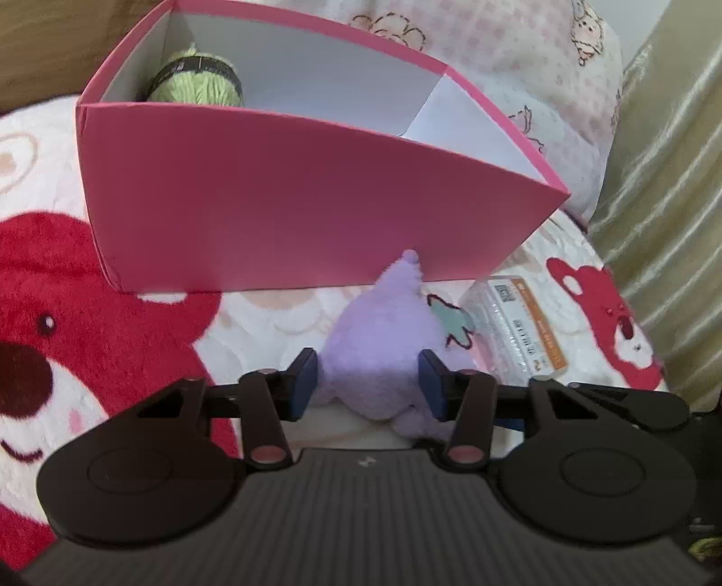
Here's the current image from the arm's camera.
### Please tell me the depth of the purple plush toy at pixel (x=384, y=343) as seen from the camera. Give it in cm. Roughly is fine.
I'd estimate 15 cm.

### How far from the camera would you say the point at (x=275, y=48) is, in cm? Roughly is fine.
23 cm.

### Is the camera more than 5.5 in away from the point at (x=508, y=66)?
yes

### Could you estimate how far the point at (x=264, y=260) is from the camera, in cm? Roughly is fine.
It's about 16 cm away.

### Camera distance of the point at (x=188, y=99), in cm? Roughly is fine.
15 cm or so.

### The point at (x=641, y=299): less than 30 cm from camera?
no

